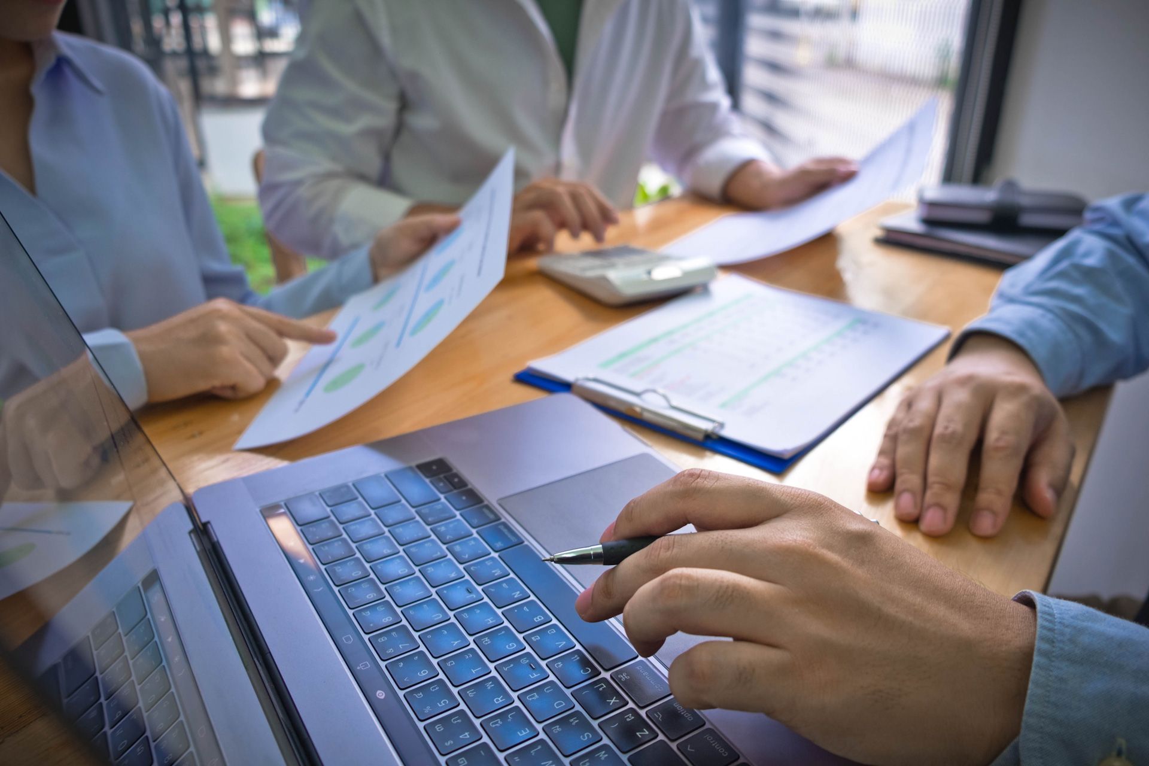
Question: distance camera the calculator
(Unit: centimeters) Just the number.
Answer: 85.9

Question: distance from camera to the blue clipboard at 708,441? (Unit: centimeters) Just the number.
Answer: 64.0

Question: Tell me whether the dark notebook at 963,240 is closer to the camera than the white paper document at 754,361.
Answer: nope

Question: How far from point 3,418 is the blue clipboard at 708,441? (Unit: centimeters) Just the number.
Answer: 39.7

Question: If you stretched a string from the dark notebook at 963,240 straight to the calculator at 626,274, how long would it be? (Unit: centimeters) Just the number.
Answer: 36.4

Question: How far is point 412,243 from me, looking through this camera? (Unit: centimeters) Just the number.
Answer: 85.5

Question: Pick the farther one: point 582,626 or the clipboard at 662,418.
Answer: clipboard at 662,418

